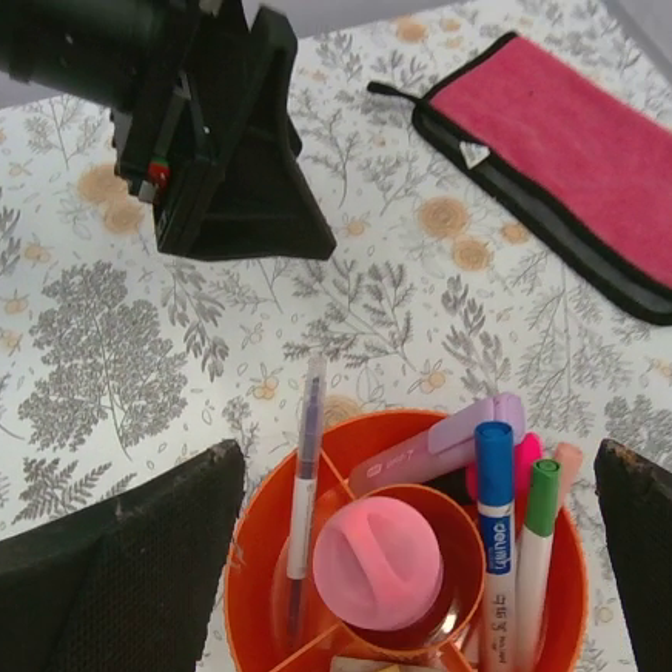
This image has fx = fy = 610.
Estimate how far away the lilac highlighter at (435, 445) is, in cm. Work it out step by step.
True size ≈ 2.0 cm
Endpoints: (428, 429), (448, 471)
Size in the image = √((448 − 428)² + (471 − 429)²) = 47 px
Depth = focal length × true size ÷ size in the image = 610 × 2.0 ÷ 47 = 26.0 cm
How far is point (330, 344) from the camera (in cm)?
40.6
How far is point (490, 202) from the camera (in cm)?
46.2
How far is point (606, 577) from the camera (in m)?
0.339
